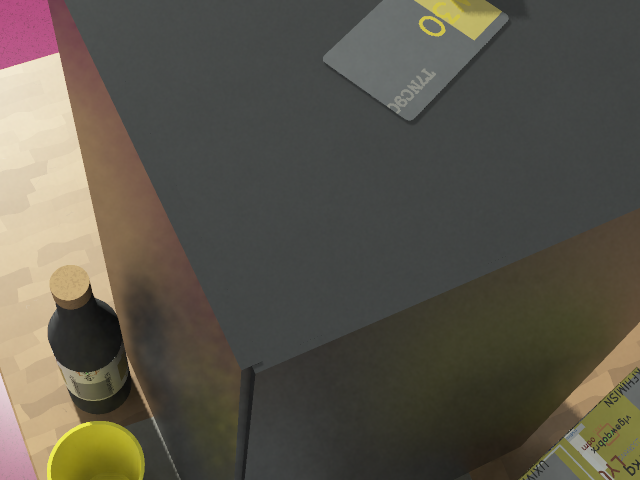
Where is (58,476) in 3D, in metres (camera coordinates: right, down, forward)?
(-0.219, 0.198, 0.835)

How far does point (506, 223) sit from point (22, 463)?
154.4 cm

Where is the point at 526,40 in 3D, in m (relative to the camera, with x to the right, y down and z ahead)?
(0.102, -0.099, 0.495)

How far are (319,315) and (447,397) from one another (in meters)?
0.224

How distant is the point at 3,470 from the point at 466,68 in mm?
1536

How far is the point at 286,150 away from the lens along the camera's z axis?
1.483 feet

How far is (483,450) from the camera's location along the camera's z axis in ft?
2.884

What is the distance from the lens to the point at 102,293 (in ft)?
3.311

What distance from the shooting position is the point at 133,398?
37.86 inches

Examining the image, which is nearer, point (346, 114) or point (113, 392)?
point (346, 114)

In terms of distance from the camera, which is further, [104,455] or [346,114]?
[104,455]

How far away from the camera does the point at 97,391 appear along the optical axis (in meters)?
0.895

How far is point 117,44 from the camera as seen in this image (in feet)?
1.544

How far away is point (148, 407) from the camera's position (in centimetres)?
95.9

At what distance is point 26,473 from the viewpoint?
5.876ft

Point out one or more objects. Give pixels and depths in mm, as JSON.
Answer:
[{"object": "card", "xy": [413, 49], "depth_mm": 485}]

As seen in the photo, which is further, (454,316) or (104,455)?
(104,455)

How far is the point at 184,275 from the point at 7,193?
0.665m
